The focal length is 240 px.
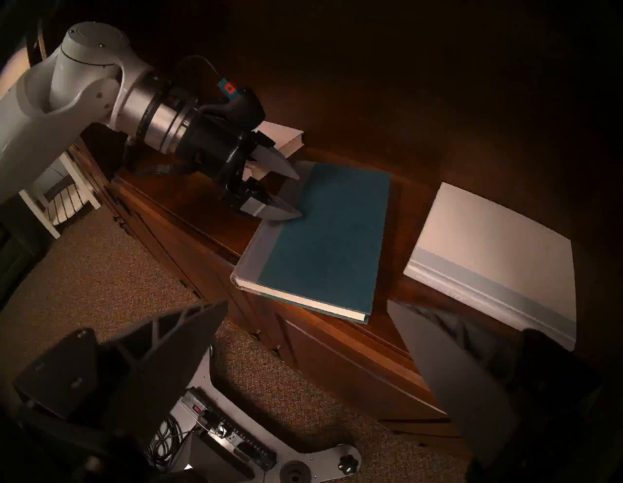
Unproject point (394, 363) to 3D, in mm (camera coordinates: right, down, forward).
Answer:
(94, 133, 242)

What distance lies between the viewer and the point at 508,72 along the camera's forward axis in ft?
0.726

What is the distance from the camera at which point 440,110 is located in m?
0.308

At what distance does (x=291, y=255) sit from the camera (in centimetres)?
28.2

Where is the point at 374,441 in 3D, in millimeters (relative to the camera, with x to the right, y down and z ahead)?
(238, 716, 735)

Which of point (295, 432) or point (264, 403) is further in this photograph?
point (264, 403)

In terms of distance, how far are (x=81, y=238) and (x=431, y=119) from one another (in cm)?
206.2

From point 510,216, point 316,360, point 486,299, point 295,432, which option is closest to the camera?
point 486,299

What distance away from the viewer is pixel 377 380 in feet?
0.986

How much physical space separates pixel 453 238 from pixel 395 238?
0.254ft

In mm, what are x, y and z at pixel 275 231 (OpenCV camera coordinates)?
(-41, -11, 307)

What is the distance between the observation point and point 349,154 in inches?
17.67

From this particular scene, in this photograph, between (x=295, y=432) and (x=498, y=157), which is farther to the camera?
(x=295, y=432)

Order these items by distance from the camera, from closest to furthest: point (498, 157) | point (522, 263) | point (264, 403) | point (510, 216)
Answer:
1. point (522, 263)
2. point (498, 157)
3. point (510, 216)
4. point (264, 403)

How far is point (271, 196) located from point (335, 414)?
34.65 inches

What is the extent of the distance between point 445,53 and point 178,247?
20.88 inches

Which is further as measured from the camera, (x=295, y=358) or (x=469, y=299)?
(x=295, y=358)

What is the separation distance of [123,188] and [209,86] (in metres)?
0.311

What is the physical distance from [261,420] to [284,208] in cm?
88.1

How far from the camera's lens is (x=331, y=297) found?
0.804 ft

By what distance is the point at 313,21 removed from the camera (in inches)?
12.19

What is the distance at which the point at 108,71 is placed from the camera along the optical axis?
0.174 m

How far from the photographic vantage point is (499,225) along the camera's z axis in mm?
314
